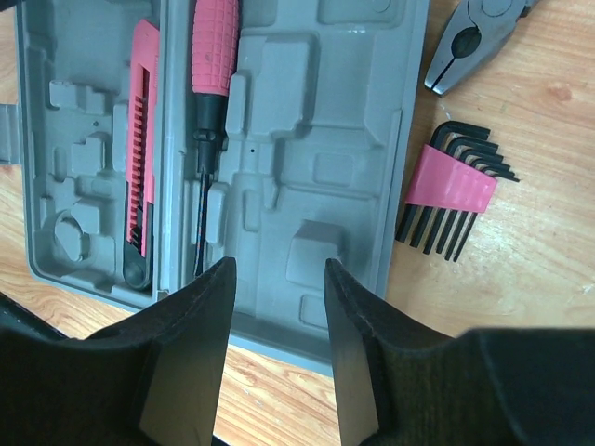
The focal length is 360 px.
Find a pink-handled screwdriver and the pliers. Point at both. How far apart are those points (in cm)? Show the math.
Pink-handled screwdriver: at (216, 27), depth ≈ 17.7 cm
Pliers: at (480, 27), depth ≈ 14.2 cm
Difference in the image plane ≈ 11.4 cm
Depth difference = 17.7 − 14.2 = 3.5 cm
Straight-line distance = √(difference in the image plane² + depth difference²) = √(11.4² + 3.5²) = 11.9 cm
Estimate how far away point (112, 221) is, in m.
0.24
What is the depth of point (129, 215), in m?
0.22
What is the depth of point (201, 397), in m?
0.10
